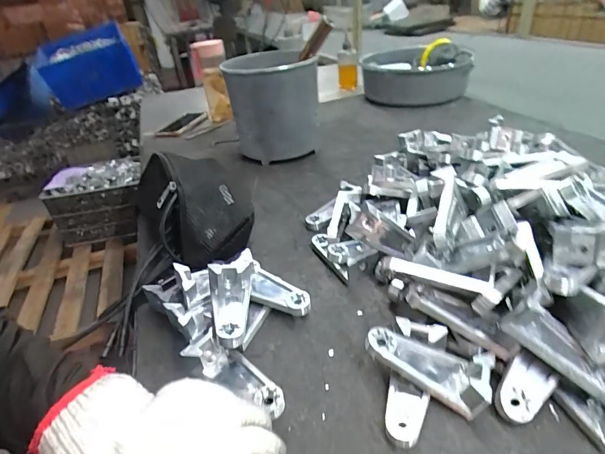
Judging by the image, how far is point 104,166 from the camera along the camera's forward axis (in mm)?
1759

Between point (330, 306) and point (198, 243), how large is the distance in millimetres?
177

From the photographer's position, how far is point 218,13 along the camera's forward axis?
183.7 cm

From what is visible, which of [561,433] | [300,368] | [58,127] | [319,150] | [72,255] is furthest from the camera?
[58,127]

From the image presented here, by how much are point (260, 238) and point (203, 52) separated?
0.621 metres

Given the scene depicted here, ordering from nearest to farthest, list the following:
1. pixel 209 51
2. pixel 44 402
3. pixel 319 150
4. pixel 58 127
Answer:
1. pixel 44 402
2. pixel 319 150
3. pixel 209 51
4. pixel 58 127

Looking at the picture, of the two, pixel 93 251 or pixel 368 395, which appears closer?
pixel 368 395

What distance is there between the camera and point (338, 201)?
519mm

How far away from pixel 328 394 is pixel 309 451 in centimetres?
4.7

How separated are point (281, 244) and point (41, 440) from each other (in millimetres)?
334

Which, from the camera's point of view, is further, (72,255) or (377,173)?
(72,255)

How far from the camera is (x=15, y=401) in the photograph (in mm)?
232

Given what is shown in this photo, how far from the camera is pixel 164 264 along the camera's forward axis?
1.500 feet

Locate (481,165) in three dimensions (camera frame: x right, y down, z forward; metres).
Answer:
(0.234, -0.080, 0.494)

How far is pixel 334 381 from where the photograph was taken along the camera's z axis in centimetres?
32.9

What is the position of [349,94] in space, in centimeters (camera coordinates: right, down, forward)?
(13.8, -38.9, 111.1)

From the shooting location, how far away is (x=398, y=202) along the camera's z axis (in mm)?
504

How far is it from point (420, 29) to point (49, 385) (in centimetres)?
259.1

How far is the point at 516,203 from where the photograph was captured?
1.276 ft

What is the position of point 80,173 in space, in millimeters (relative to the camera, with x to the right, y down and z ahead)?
(-984, -238, 1677)

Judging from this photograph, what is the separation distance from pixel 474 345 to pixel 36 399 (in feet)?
1.072

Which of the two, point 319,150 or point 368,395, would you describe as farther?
point 319,150

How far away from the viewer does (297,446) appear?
28.7 centimetres
